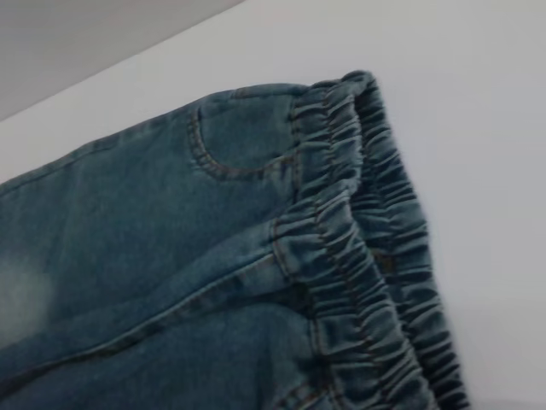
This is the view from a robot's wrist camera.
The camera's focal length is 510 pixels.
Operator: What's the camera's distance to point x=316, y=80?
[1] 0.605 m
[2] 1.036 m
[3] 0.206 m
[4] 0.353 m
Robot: 4
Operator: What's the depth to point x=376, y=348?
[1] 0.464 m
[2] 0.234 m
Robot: 2
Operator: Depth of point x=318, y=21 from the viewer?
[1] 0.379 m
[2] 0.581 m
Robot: 1
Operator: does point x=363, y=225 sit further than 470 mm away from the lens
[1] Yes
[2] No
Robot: 2
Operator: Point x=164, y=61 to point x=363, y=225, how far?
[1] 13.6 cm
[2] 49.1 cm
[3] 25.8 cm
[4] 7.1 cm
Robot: 3
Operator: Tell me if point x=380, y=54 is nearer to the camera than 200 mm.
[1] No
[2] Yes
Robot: 1
